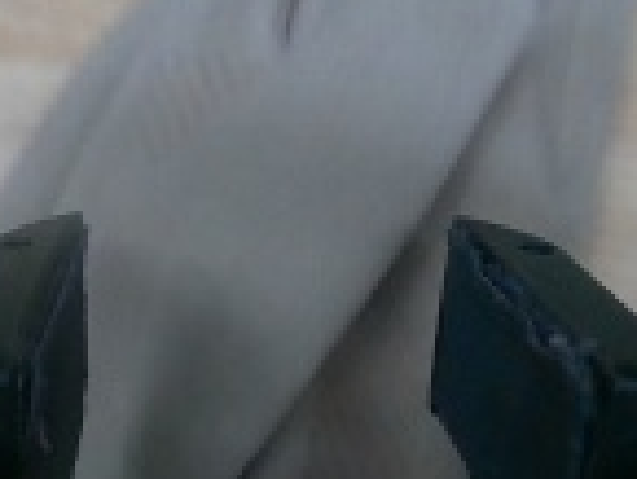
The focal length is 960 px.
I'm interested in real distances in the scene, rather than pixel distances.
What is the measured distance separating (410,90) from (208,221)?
35 millimetres

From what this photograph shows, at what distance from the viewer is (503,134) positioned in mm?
140

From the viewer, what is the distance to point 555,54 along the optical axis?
0.16 m

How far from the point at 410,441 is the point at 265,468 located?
0.02 meters

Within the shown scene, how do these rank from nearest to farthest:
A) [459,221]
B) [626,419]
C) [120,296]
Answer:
1. [626,419]
2. [459,221]
3. [120,296]

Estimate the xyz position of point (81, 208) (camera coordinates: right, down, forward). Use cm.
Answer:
(-3.5, -0.5, 13.6)

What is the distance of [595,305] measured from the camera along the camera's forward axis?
85mm

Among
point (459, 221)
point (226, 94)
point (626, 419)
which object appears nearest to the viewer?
point (626, 419)

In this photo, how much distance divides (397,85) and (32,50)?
6.5 centimetres

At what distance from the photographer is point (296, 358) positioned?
112 mm

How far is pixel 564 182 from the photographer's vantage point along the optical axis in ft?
0.47

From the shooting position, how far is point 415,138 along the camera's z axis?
0.13 meters

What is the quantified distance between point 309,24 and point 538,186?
45 mm

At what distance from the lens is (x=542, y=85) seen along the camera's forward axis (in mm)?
153

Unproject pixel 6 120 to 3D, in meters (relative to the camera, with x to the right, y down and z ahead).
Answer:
(-0.052, -0.020, 0.155)

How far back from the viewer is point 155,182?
0.14 meters

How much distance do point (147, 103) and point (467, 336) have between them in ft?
0.25

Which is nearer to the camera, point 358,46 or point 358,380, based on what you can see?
point 358,380

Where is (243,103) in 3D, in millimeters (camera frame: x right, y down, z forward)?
(-12, -20, 143)

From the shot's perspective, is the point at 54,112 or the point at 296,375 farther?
the point at 54,112

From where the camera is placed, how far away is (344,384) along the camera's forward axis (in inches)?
4.46
